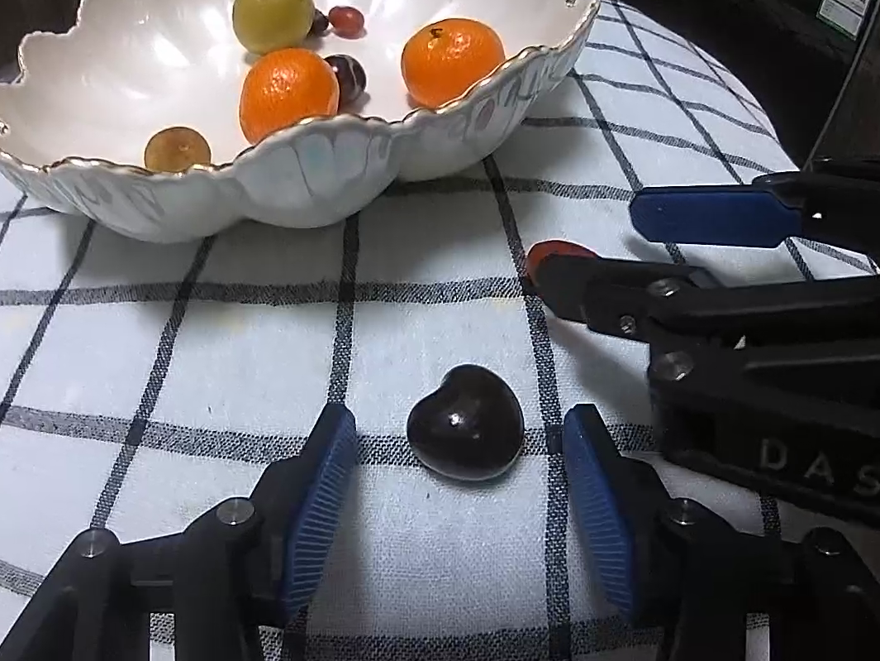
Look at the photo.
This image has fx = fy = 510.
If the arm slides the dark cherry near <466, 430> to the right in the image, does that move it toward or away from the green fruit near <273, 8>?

Away from.

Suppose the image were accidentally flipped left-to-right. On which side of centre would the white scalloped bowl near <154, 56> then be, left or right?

Right.

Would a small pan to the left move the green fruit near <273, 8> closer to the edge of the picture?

No.

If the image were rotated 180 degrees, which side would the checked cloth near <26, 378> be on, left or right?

Right.

